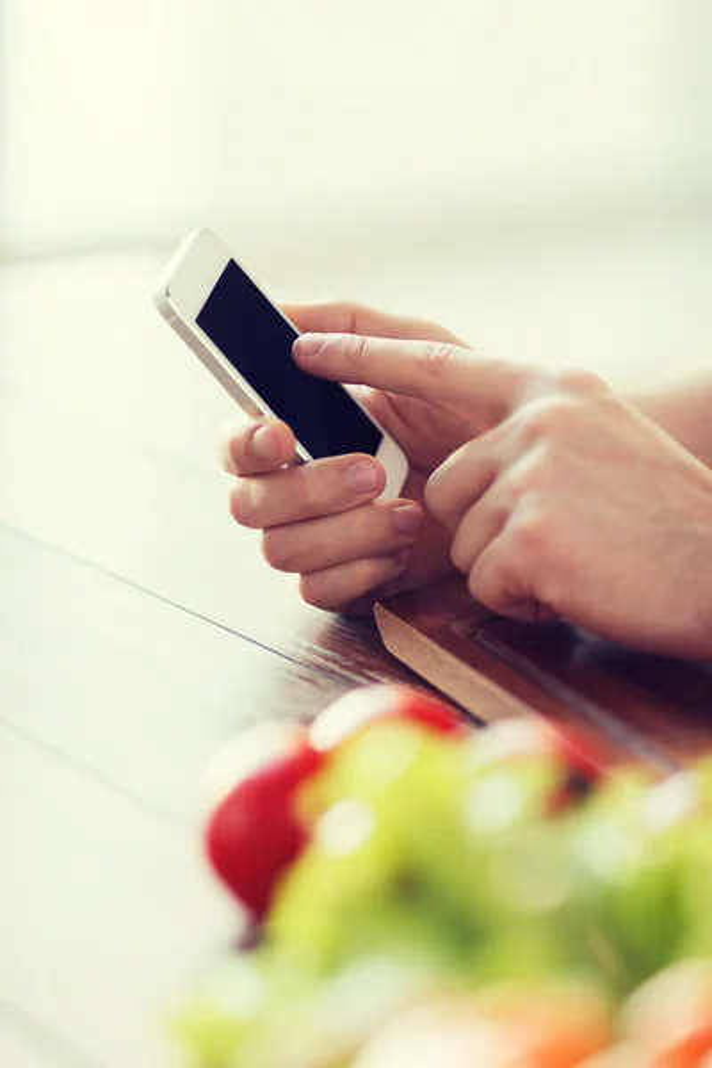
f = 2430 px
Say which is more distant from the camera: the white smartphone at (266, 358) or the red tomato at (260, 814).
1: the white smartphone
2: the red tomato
1
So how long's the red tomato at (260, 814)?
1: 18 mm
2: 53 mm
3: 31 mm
2
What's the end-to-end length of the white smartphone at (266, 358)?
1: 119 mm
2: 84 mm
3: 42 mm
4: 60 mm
1
